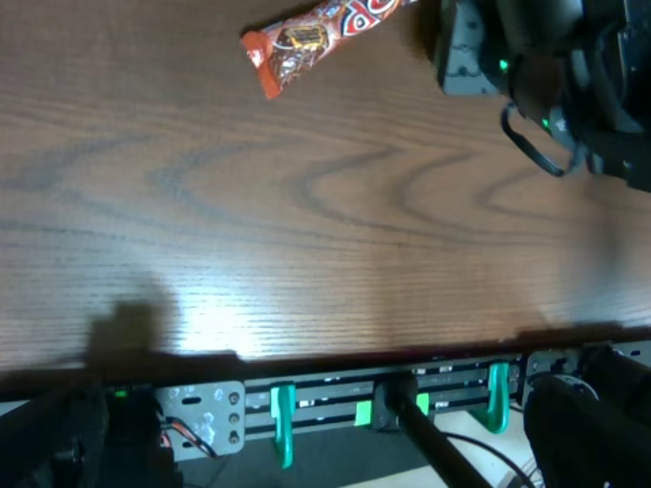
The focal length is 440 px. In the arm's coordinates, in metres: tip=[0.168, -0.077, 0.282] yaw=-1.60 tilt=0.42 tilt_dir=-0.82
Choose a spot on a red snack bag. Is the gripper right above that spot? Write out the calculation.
Red snack bag: pixel (289, 46)
Spot straight below the gripper: (207, 230)
Error right in the picture ~ 0.067 m
Error up in the picture ~ 0.147 m
Picture right, in the arm's axes = (cos(yaw), sin(yaw)) = (cos(-1.60), sin(-1.60)) = (-0.029, -1.000)
Picture up, in the arm's axes = (-sin(yaw), cos(yaw)) = (1.000, -0.029)
Move = error right * picture right + error up * picture up = 0.067 * (-0.029, -1.000) + 0.147 * (1.000, -0.029) = (0.145, -0.071) m
Target = tip + move = (0.168, -0.077) + (0.145, -0.071) = (0.313, -0.148) m
Length of the move = sqrt(0.145**2 + (-0.071)**2) = 0.161 m
Lined up (within 0.02 m)? 0.161 >= 0.02, so no
